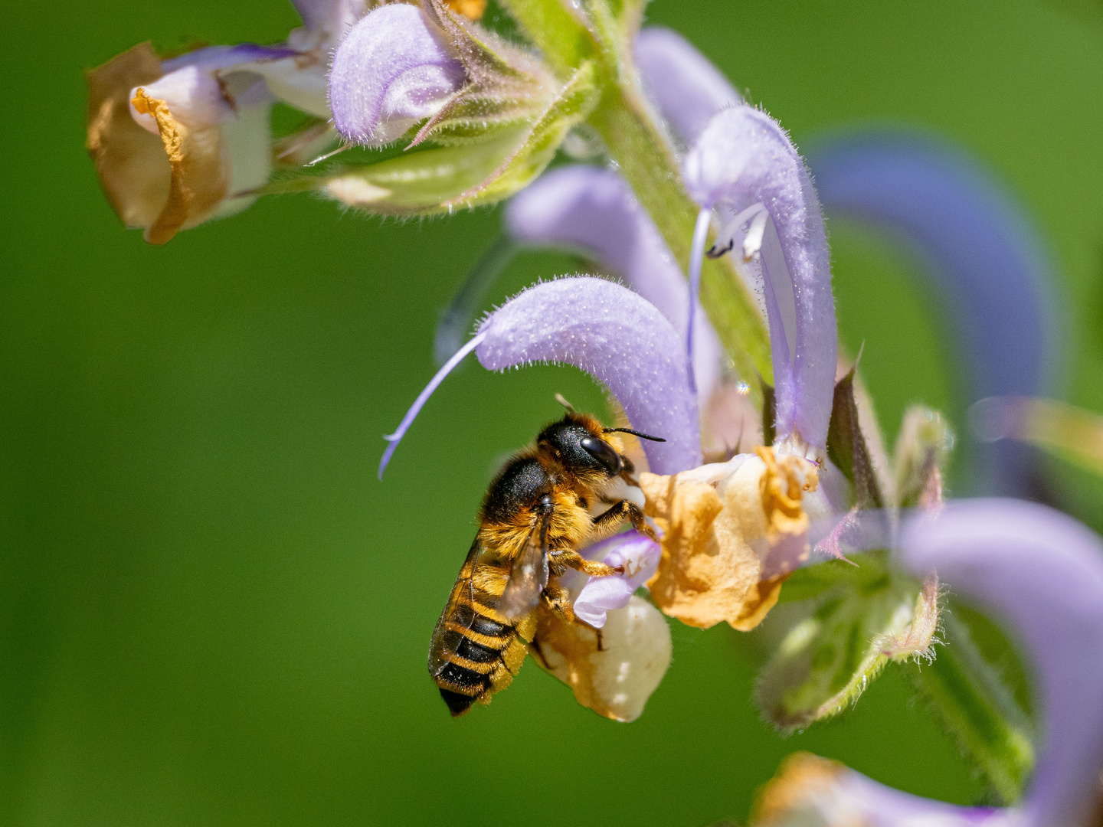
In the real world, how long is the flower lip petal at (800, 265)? 14 millimetres.
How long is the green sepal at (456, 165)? 15 millimetres.
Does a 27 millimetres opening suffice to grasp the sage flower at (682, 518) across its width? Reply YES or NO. YES.
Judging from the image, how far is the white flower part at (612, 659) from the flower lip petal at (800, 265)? 18 millimetres.
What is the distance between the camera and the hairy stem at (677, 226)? 85 millimetres.
